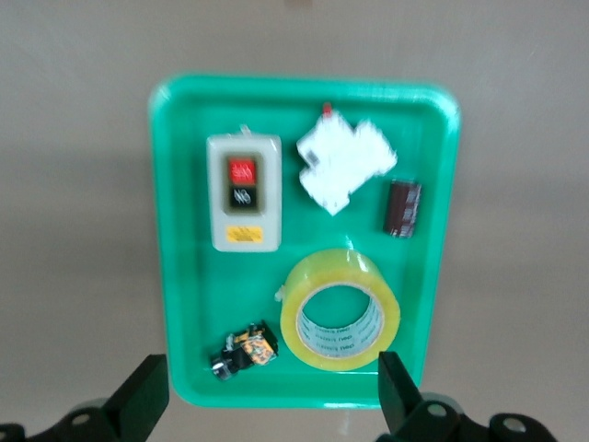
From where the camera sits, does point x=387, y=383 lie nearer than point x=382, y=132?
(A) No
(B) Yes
(B) Yes
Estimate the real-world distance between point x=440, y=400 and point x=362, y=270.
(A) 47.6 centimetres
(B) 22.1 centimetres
(B) 22.1 centimetres
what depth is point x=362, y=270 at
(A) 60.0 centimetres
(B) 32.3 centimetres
(B) 32.3 centimetres
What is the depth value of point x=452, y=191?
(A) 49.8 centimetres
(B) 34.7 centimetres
(B) 34.7 centimetres
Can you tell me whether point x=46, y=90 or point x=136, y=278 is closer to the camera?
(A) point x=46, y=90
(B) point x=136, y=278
(A) point x=46, y=90
